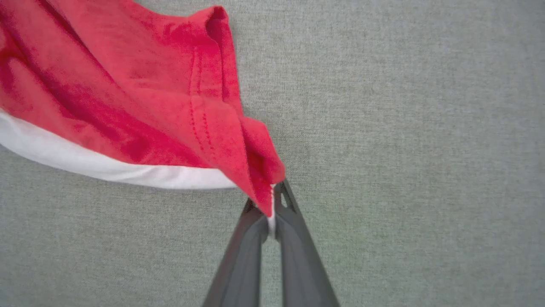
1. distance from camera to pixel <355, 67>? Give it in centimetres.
13.0cm
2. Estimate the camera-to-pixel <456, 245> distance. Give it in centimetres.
12.1cm
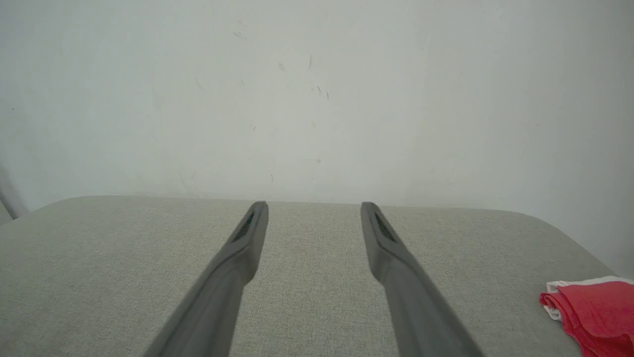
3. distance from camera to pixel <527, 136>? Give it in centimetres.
50.8cm
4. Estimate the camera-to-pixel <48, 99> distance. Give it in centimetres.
65.6cm
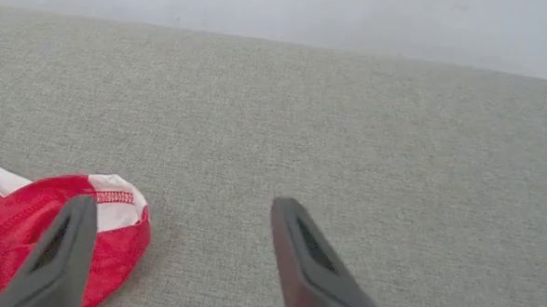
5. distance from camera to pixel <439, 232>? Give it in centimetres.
28.4cm
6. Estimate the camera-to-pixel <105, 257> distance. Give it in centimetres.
20.6cm
